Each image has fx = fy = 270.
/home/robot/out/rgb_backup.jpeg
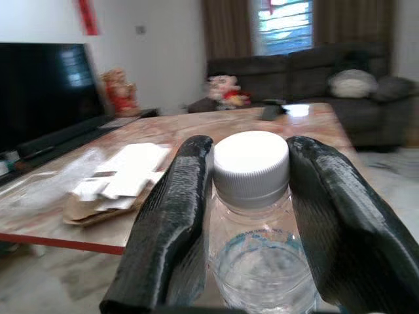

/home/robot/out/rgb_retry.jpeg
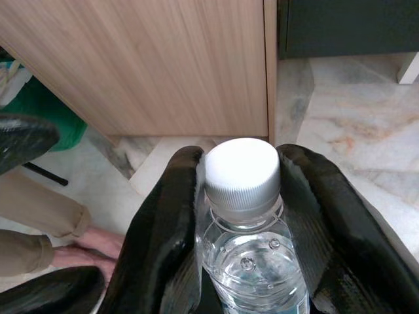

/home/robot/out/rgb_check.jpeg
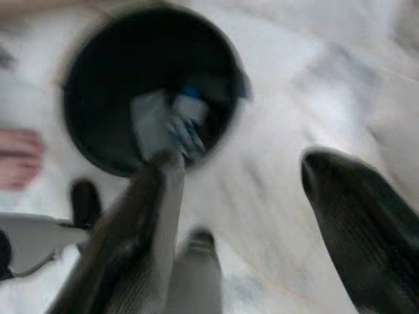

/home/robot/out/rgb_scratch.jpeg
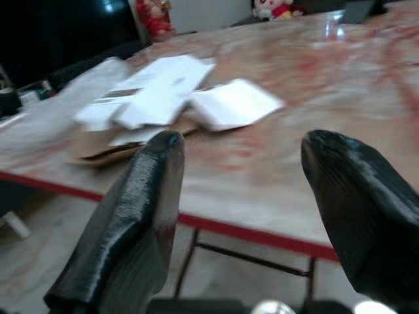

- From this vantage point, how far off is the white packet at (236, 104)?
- Measured from the camera, the white packet at (236, 104) is 33.6 centimeters away.
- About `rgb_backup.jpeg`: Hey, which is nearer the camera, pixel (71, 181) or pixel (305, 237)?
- Comparing pixel (71, 181) with pixel (305, 237), the nearer to the camera is pixel (305, 237).
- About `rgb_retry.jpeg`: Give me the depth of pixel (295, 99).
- The z-distance from the camera to pixel (295, 99) is 90.2 centimeters.
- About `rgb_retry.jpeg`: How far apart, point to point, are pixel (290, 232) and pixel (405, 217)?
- Pixel (405, 217) lies at a distance from pixel (290, 232) of about 77.7 centimeters.
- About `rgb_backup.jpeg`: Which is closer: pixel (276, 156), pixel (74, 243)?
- Of the two, pixel (276, 156) and pixel (74, 243), the one nearest the camera is pixel (276, 156).
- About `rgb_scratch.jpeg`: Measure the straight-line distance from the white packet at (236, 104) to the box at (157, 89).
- The distance from the white packet at (236, 104) to the box at (157, 89) is 12.2 centimeters.
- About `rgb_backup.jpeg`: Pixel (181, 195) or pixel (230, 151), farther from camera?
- Comparing pixel (230, 151) and pixel (181, 195), the more distant object is pixel (230, 151).
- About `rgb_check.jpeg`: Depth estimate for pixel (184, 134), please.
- The distance from the camera to pixel (184, 134) comes out to 67.0 centimeters.
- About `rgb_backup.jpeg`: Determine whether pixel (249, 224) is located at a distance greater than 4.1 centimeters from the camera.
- Yes.
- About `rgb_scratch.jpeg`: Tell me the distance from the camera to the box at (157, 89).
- The distance between the lens and the box at (157, 89) is 38.2 centimeters.
